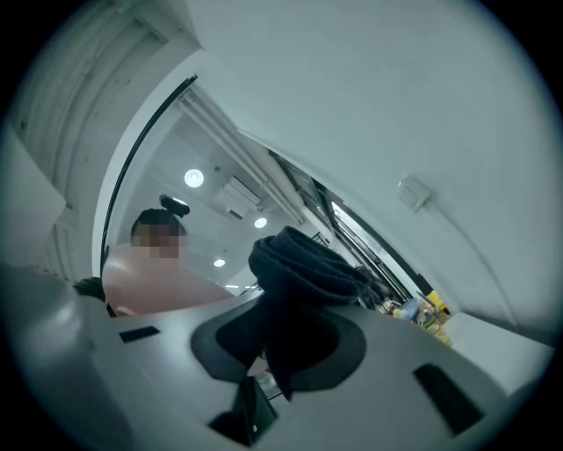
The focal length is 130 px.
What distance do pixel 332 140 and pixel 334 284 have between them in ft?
1.930

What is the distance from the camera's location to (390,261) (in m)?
1.464

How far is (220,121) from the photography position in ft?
7.515

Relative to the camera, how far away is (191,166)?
2.912 metres

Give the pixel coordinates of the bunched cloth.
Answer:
(303, 263)

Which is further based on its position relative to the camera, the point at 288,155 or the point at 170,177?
the point at 170,177

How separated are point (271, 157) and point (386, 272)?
356.2 centimetres

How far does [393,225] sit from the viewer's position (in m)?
0.507

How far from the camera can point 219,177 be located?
3.467 meters

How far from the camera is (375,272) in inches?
93.39

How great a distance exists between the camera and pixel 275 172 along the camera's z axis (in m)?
3.614

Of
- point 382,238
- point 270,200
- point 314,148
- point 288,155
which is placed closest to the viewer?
point 314,148

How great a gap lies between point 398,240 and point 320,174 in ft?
2.068

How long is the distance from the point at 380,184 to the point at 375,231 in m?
1.242

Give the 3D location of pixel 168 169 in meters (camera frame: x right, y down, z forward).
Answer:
(-3.007, -1.460, 2.627)

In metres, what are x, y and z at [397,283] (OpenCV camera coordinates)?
(1.806, 0.919, 1.629)

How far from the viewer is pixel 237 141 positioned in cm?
274.6

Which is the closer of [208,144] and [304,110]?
[304,110]
